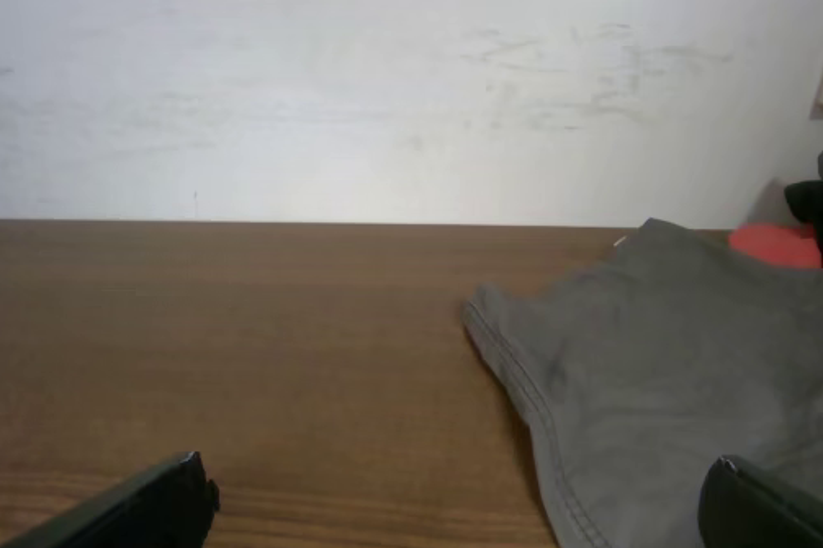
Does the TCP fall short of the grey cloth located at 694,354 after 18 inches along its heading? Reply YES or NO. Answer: NO
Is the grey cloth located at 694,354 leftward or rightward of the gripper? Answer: right
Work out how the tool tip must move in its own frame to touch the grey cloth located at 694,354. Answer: right by 6.9 inches, down by 5.4 inches and forward by 10.4 inches
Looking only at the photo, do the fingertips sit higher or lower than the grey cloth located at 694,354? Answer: lower
